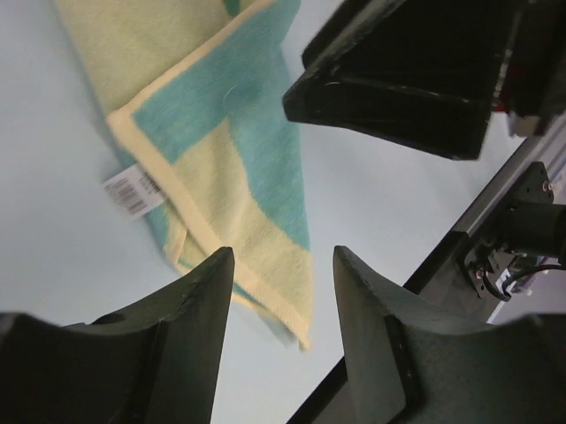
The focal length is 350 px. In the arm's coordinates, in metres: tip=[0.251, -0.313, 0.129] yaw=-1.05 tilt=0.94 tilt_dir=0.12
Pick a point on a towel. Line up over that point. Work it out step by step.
Towel: pixel (221, 141)
Spot straight below the gripper: (209, 233)
Error right in the picture ≈ 0.009 m
Error up in the picture ≈ 0.066 m
Picture right, in the arm's axes = (cos(yaw), sin(yaw)) = (cos(-1.05), sin(-1.05)) = (0.498, -0.867)
Picture up, in the arm's axes = (-sin(yaw), cos(yaw)) = (0.867, 0.498)
Move = error right · picture right + error up · picture up = 0.009 · (0.498, -0.867) + 0.066 · (0.867, 0.498) = (0.062, 0.025) m
Goal = tip + move = (0.251, -0.313) + (0.062, 0.025) = (0.313, -0.288) m
Length of the move = √(0.062² + 0.025²) = 0.067 m
Lined up before moving (within 0.02 m)? 0.067 ≥ 0.02, so no
